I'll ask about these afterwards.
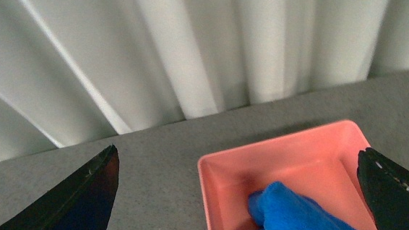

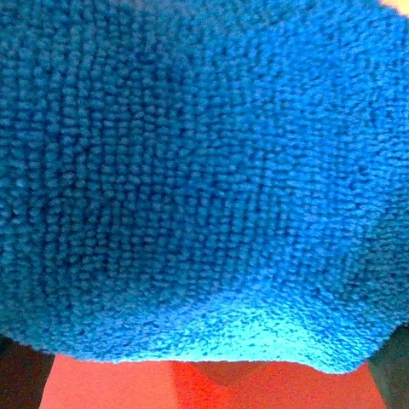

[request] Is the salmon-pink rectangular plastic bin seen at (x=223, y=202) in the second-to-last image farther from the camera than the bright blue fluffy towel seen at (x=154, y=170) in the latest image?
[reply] Yes
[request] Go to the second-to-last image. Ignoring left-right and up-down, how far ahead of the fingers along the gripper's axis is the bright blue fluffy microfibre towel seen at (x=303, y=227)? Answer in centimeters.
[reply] 12 centimeters
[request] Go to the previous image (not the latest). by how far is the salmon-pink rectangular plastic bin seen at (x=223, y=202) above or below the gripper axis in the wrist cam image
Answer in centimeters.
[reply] Down: 34 centimeters
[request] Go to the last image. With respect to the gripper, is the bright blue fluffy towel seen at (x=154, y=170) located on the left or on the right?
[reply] Left
